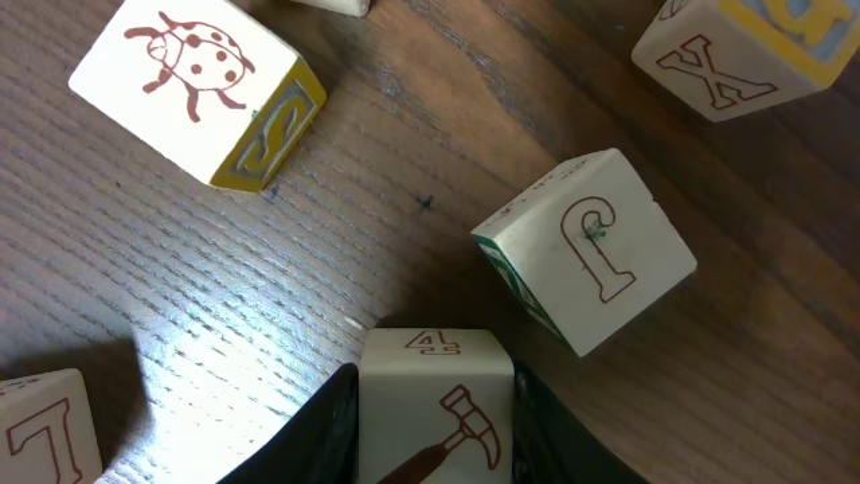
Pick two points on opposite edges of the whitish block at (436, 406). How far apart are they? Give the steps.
Physical size: about 2.9 cm
Edge pixels: (359, 406), (512, 406)
Size in the image = 512 - 359 = 153 px
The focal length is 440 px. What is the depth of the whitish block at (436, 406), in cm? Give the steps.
Distance from the camera = focal length * physical size / size in the image = 440 * 2.9 / 153 = 8.3 cm
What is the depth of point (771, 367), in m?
0.118
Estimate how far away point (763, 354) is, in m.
0.118
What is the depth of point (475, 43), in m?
0.109
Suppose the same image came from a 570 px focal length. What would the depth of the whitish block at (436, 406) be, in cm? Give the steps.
Distance from the camera = focal length * physical size / size in the image = 570 * 2.9 / 153 = 10.8 cm
